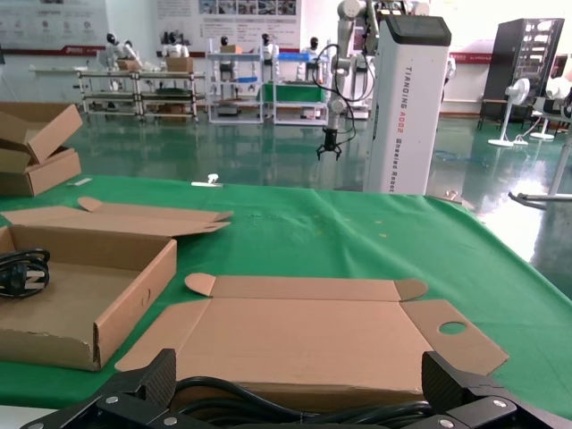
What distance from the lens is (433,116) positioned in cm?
146.9

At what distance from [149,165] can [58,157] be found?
216.9 cm

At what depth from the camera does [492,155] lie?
3.623 m

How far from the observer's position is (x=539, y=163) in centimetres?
342.8

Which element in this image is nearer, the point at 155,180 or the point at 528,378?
the point at 528,378

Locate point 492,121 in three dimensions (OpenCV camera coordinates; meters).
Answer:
(2.664, -1.219, 4.502)

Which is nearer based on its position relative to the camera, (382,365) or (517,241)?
(382,365)

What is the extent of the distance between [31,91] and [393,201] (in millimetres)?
5905

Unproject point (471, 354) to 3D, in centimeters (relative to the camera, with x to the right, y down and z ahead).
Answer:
(15.2, 11.5, 28.8)

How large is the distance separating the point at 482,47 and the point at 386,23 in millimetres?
3916

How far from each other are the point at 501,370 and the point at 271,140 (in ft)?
11.647

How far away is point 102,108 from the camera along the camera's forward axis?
4.848 meters

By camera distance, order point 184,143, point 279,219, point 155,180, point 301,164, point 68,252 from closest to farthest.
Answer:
point 68,252 < point 279,219 < point 155,180 < point 301,164 < point 184,143

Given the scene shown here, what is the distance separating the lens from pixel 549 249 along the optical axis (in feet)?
6.033

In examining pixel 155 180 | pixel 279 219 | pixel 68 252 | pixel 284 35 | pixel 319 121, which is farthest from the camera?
pixel 284 35

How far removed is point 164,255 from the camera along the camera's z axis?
1.357 feet

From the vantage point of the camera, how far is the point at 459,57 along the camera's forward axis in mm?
4492

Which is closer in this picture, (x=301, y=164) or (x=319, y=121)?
(x=301, y=164)

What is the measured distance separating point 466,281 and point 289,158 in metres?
2.751

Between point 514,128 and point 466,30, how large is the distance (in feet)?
4.570

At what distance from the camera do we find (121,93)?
468.1 centimetres

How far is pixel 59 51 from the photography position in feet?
15.647

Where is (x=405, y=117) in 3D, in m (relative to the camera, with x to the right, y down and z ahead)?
(0.493, -0.412, 1.461)
